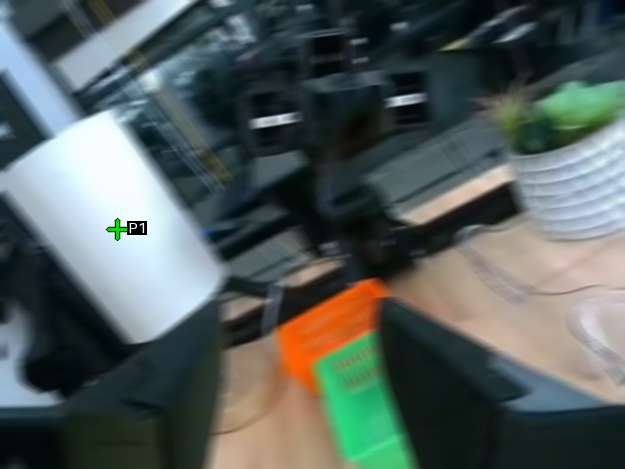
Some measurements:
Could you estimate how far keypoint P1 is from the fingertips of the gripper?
41.0 centimetres

